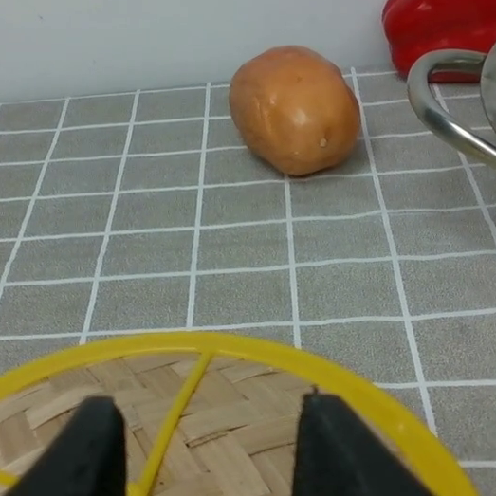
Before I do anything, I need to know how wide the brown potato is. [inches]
2.4
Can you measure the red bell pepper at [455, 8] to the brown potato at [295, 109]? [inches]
5.1
